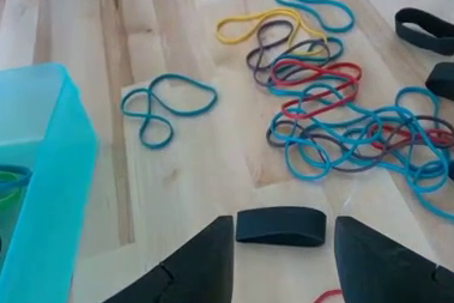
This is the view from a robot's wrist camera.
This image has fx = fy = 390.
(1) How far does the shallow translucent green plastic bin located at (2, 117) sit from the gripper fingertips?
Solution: 0.288 m
